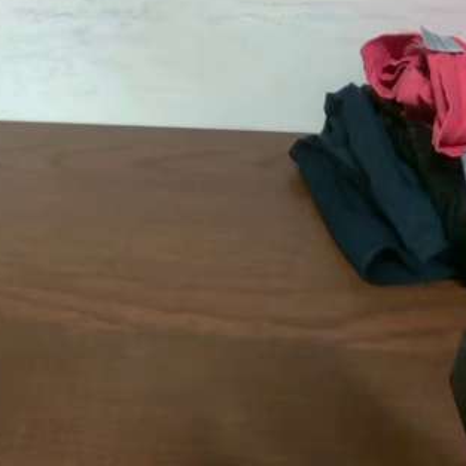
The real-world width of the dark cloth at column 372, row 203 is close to 3 inches.
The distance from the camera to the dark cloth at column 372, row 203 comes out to 16 inches.
